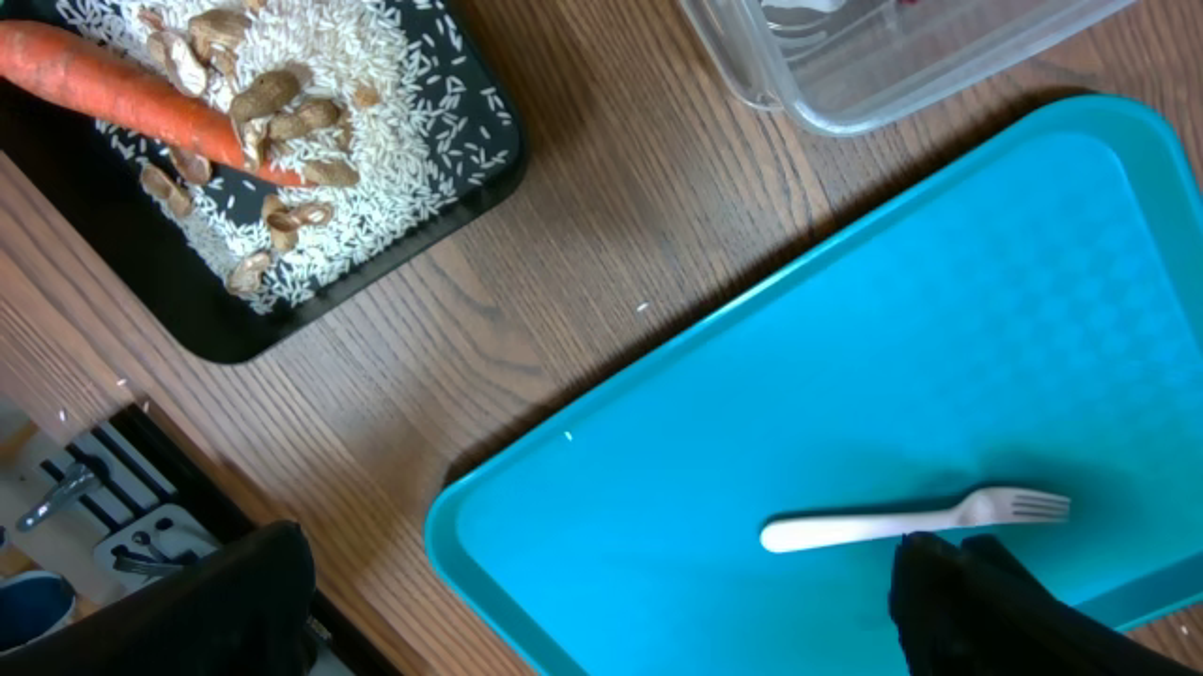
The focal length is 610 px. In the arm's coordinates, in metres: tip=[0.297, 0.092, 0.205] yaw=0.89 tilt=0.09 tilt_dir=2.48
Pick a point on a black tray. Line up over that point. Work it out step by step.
Black tray: at (51, 141)
Spot straight below the gripper: (604, 252)
Gap right in the picture ≈ -0.251 m
Gap up in the picture ≈ 0.050 m
Picture right, in the arm's axes = (cos(yaw), sin(yaw)) = (cos(0.89), sin(0.89)) = (0.629, 0.777)
Picture up, in the arm's axes = (-sin(yaw), cos(yaw)) = (-0.777, 0.629)
Move = gap right * picture right + gap up * picture up = -0.251 * (0.629, 0.777) + 0.050 * (-0.777, 0.629) = (-0.197, -0.164) m
New position = tip + move = (0.297, 0.092) + (-0.197, -0.164) = (0.100, -0.072) m
Distance to move = sqrt((-0.197)^2 + (-0.164)^2) = 0.256 m
Lined up already (within 0.02 m)? 0.256 >= 0.02, so no
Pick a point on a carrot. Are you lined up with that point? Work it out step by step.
Carrot: at (78, 76)
Spot straight below the gripper: (604, 252)
Gap right in the picture ≈ -0.216 m
Gap up in the picture ≈ 0.077 m
Picture right, in the arm's axes = (cos(yaw), sin(yaw)) = (cos(0.89), sin(0.89)) = (0.629, 0.777)
Picture up, in the arm's axes = (-sin(yaw), cos(yaw)) = (-0.777, 0.629)
Move = gap right * picture right + gap up * picture up = -0.216 * (0.629, 0.777) + 0.077 * (-0.777, 0.629) = (-0.196, -0.119) m
New position = tip + move = (0.297, 0.092) + (-0.196, -0.119) = (0.101, -0.027) m
Distance to move = sqrt((-0.196)^2 + (-0.119)^2) = 0.229 m
Lined up (within 0.02 m)? 0.229 >= 0.02, so no
